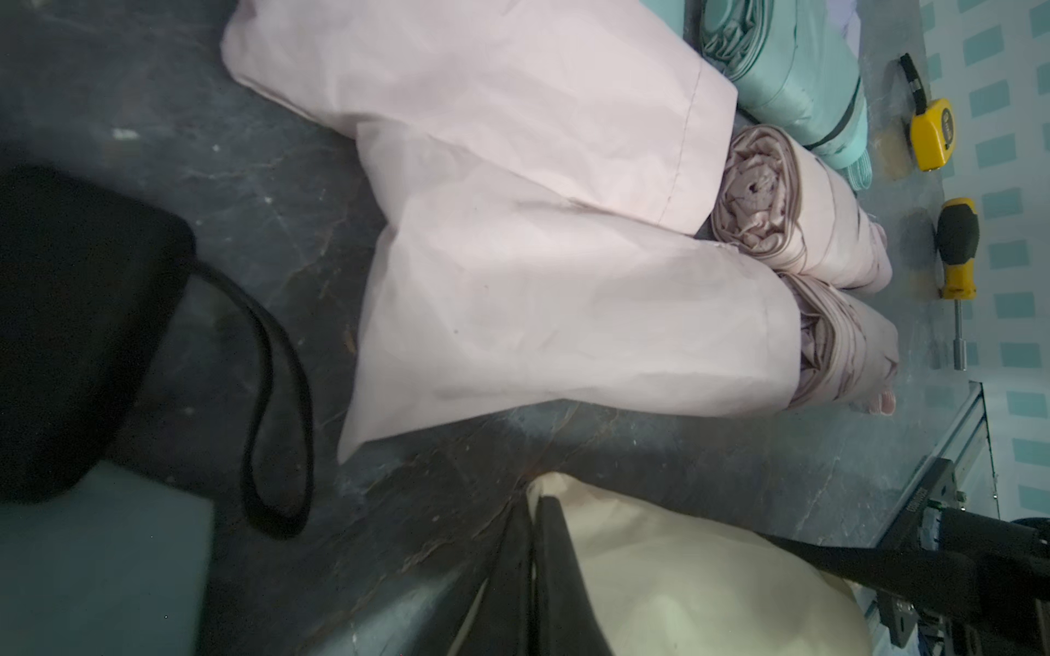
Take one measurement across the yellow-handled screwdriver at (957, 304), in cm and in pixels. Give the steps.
Real span ≈ 18.1 cm
Endpoints: (957, 198), (957, 369)
Apparent span = 369 - 198 = 171 px
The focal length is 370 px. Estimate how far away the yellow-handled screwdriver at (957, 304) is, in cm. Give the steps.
Depth = focal length × real span / apparent span = 370 × 18.1 / 171 = 39.2 cm
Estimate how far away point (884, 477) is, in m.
0.308
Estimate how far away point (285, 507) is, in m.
0.096
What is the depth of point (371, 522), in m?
0.106
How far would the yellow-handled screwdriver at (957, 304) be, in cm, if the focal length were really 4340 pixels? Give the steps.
Depth = focal length × real span / apparent span = 4340 × 18.1 / 171 = 459.4 cm
